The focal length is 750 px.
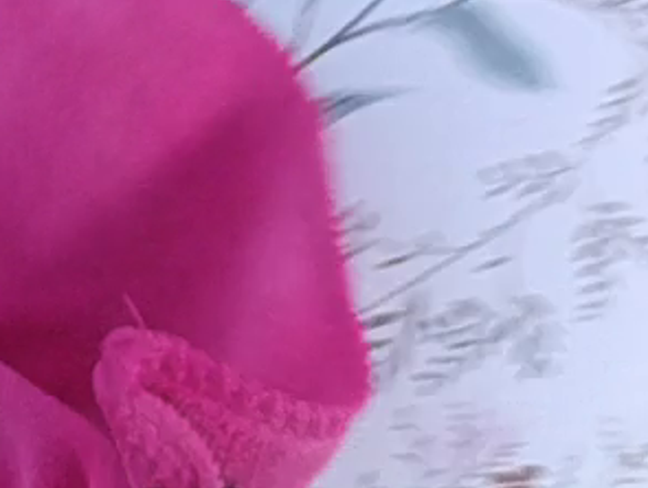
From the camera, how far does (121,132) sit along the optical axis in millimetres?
184

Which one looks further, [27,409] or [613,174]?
[613,174]

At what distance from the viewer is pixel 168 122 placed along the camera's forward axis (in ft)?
0.602

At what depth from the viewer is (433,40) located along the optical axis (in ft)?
0.623

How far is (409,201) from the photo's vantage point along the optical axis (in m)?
0.190

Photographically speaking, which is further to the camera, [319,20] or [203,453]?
[319,20]

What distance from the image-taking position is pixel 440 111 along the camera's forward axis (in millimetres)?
190

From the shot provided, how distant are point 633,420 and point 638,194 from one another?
0.191ft

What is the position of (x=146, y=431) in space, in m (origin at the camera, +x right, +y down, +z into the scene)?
(-0.021, 0.023, 0.088)

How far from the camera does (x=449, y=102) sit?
190mm

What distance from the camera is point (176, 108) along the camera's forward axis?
0.602ft

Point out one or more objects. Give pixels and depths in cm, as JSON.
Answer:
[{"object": "pink towel", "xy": [45, 260], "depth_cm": 18.4}]

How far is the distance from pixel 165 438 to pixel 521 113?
13.4cm

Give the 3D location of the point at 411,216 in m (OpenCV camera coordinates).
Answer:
(0.022, -0.007, 0.190)

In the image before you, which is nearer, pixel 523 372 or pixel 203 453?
pixel 203 453

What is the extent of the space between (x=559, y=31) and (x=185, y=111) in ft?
0.329

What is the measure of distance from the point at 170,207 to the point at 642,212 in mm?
121

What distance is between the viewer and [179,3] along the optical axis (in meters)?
0.191
